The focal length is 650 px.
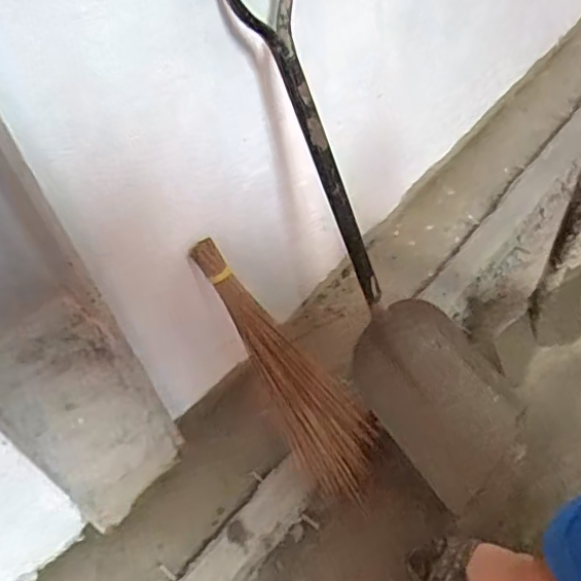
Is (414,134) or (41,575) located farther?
(414,134)

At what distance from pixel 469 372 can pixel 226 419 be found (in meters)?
0.541

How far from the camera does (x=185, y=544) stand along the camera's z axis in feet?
4.196

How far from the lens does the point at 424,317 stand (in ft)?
4.263

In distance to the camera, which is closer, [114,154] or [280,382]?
[114,154]

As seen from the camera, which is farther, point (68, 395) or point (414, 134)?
point (414, 134)

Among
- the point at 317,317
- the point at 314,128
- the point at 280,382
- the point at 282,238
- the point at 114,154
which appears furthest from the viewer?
the point at 317,317

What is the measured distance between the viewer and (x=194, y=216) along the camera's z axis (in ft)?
3.620

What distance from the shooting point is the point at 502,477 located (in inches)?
50.09

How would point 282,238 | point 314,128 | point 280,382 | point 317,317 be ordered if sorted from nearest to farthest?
1. point 314,128
2. point 280,382
3. point 282,238
4. point 317,317

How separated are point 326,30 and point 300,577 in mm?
1005

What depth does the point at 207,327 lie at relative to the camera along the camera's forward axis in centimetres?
124.9

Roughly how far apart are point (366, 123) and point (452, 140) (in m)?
0.454

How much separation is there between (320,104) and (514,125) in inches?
37.98

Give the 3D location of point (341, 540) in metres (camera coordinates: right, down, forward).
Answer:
(0.098, 0.469, 1.244)

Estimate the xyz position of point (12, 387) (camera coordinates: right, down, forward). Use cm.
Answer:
(-40.5, 14.0, 96.5)

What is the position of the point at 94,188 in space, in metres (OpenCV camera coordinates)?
(-0.274, -0.143, 0.904)

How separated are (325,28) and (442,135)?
0.646 metres

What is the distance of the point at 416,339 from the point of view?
4.299 ft

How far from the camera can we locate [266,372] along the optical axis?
1218mm

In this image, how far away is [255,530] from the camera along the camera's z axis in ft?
4.033

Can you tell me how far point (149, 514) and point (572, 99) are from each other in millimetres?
1782

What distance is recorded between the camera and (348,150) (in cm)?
141.3
